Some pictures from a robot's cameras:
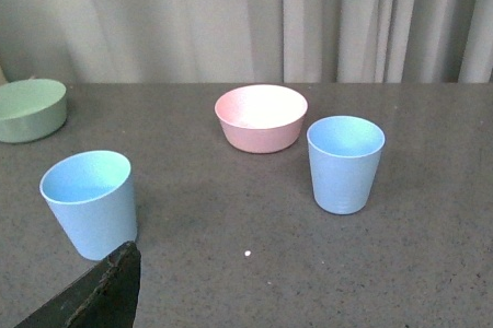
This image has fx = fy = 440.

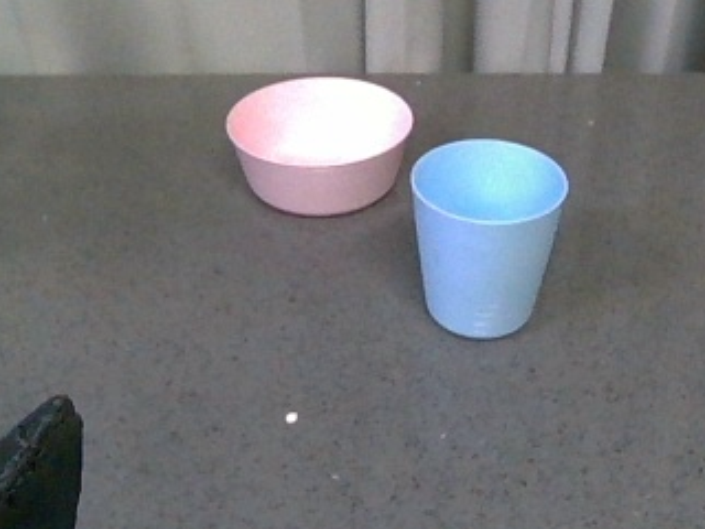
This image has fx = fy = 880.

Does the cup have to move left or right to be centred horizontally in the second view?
Left.

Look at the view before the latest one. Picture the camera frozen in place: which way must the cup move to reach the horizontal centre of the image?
Left.

